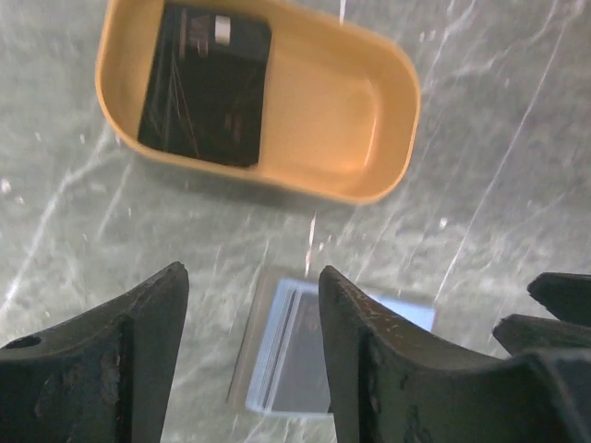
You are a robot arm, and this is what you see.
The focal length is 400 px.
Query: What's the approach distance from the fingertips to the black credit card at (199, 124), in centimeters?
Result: About 10.7 centimeters, forward only.
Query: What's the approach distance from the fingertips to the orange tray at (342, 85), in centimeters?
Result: About 17.1 centimeters, forward only.
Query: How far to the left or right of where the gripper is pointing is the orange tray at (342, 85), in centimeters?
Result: About 5.6 centimeters to the right, I think.
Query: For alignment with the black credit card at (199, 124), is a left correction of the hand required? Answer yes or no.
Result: yes
